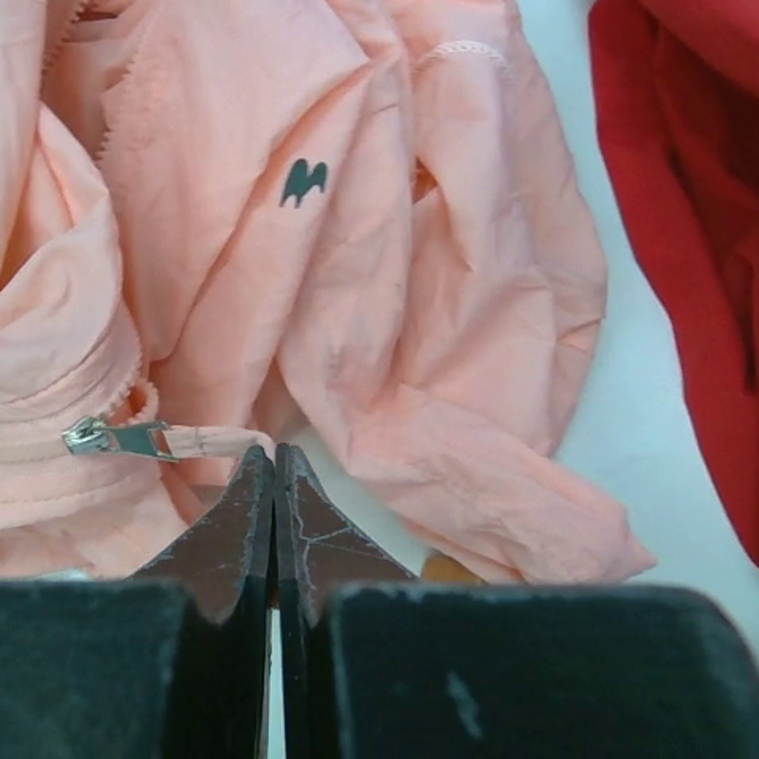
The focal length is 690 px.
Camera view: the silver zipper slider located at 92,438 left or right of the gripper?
left

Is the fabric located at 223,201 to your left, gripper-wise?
yep

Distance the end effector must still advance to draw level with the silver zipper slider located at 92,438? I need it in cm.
about 1.9 centimeters

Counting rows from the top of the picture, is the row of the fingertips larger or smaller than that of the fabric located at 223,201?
larger

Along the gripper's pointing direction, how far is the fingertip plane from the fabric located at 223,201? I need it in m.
about 0.098 meters

